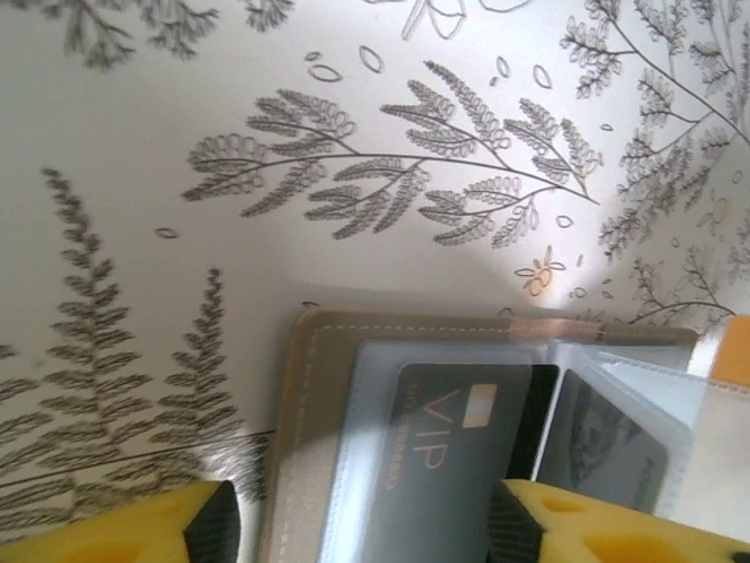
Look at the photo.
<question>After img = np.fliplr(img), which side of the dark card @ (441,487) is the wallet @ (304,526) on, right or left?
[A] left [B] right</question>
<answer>B</answer>
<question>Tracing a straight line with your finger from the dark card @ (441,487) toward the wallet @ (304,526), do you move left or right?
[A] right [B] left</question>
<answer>B</answer>
